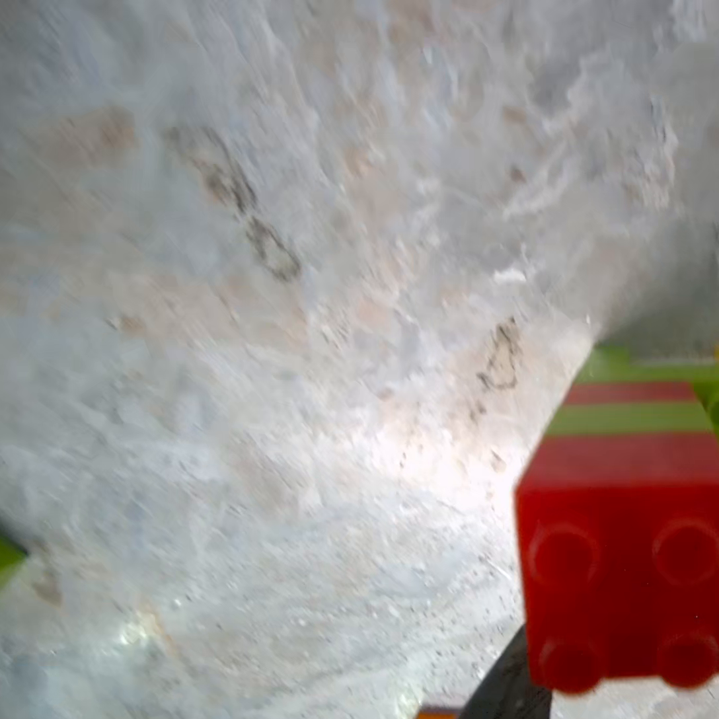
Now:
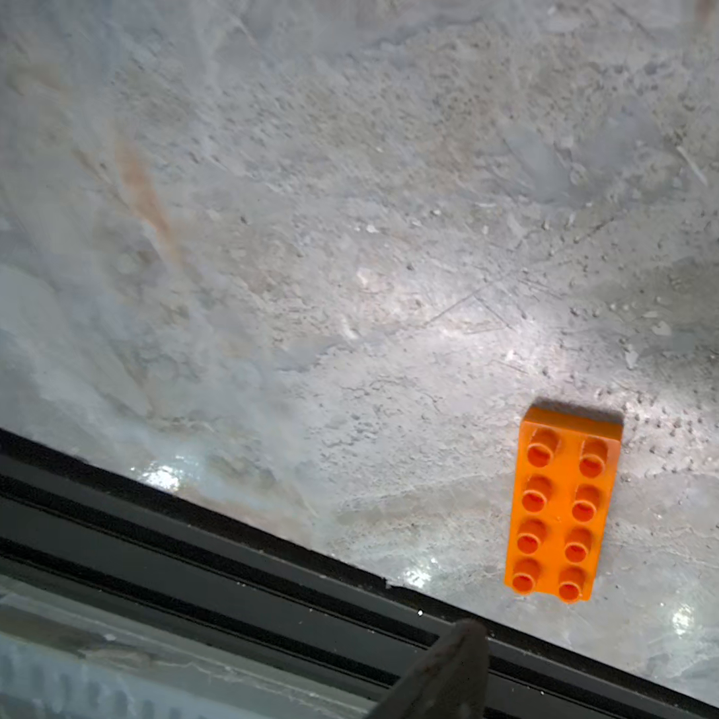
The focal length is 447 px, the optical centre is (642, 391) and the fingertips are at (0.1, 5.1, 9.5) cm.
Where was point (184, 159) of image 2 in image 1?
[182, 599]
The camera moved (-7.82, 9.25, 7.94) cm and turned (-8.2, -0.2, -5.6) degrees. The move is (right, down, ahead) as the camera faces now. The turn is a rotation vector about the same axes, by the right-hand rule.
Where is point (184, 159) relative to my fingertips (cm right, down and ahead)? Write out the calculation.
Match in image 1: (182, 599)
Lens distortion: small, but non-square pixels can throw off triangulation
Depth ≈ 11.8 cm
Right of the camera ≈ -12.2 cm
Down from the camera ≈ -5.7 cm
From the fingertips = (right, down, depth) − fingertips = (-12.2, -5.7, 11.8) − (0.1, 5.1, 9.5) = (-12.3, -10.8, 2.3) cm
Between the fingers? no
